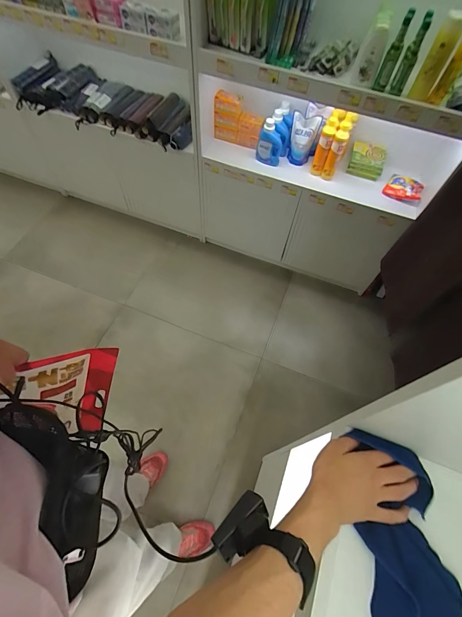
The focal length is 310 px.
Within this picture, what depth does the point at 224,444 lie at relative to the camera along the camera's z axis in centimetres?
132.3

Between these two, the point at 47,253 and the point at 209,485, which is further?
the point at 47,253

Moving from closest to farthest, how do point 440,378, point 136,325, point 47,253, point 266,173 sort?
point 440,378 < point 266,173 < point 136,325 < point 47,253

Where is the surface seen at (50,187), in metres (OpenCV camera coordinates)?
(-1.133, -0.758, 1.946)

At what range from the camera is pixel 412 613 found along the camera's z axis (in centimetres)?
36.8

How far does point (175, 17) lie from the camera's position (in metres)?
1.103

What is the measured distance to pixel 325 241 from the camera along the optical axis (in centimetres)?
146.7

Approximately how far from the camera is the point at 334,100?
1010 mm

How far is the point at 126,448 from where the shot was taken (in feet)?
2.499

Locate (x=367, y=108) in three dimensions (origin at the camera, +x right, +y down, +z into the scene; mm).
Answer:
(404, -592, 917)

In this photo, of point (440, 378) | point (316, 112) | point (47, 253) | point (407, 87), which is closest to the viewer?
point (440, 378)

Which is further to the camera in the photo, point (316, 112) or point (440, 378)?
point (316, 112)

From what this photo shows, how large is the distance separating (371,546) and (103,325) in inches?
57.79

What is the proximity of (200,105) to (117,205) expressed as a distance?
797 millimetres

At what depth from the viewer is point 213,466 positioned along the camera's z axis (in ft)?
4.162

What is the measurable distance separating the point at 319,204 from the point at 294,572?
1275mm

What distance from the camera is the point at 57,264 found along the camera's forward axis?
183.9 centimetres

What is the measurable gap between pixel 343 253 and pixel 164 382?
103.9 centimetres

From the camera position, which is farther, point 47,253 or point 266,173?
point 47,253

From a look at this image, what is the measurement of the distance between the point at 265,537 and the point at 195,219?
64.13 inches

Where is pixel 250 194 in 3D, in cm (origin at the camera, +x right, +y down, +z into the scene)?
(9.3, -53.5, 145.7)

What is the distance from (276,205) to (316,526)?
4.321 feet

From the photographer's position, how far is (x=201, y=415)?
139.0cm
